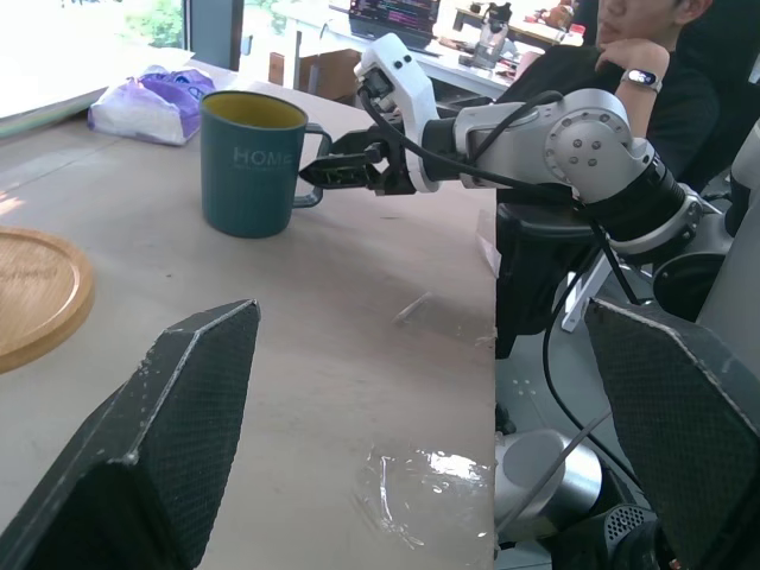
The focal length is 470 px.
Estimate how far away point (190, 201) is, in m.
0.397
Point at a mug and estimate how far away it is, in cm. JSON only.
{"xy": [248, 159], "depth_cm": 33.1}
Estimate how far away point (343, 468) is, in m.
0.232
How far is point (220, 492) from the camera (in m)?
0.078
